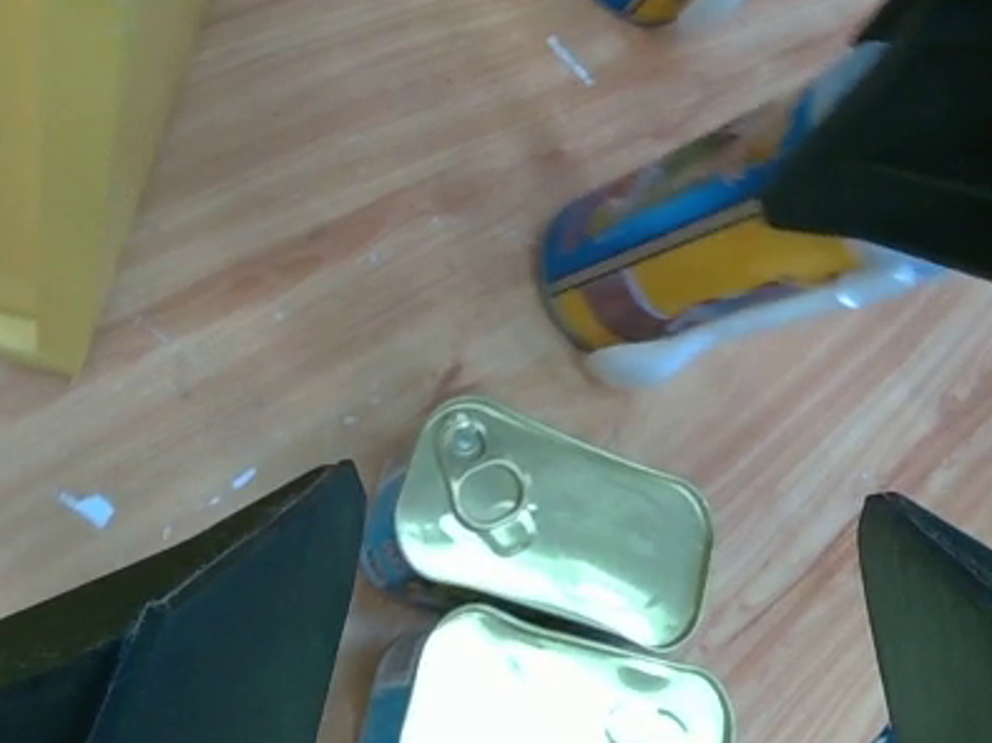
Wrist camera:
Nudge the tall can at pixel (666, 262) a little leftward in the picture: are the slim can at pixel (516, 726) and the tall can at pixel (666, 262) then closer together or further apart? Closer together.
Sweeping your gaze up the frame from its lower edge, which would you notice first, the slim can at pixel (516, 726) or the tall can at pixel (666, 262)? The slim can.
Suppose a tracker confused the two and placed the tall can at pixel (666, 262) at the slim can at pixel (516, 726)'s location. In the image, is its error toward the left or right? Left.
